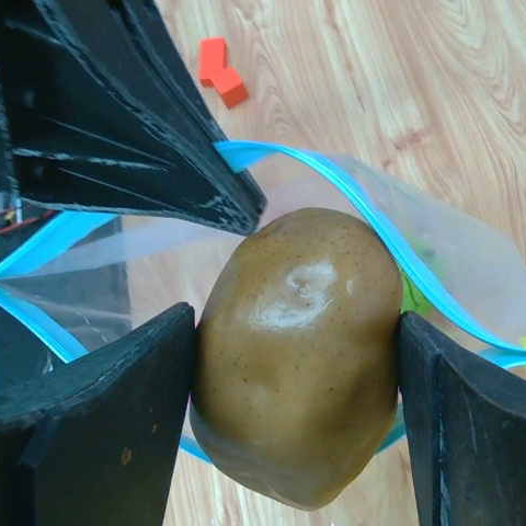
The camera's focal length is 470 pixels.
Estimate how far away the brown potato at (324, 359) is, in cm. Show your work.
Physical size ≈ 5.6 cm
Opposite edges: (197, 347), (397, 367)
Apparent size = √((397 − 197)² + (367 − 347)²) = 201 px
Depth = focal length × physical size / apparent size = 470 × 5.6 / 201 = 13.1 cm
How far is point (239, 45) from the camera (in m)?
0.495
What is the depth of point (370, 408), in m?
0.127
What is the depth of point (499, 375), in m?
0.090
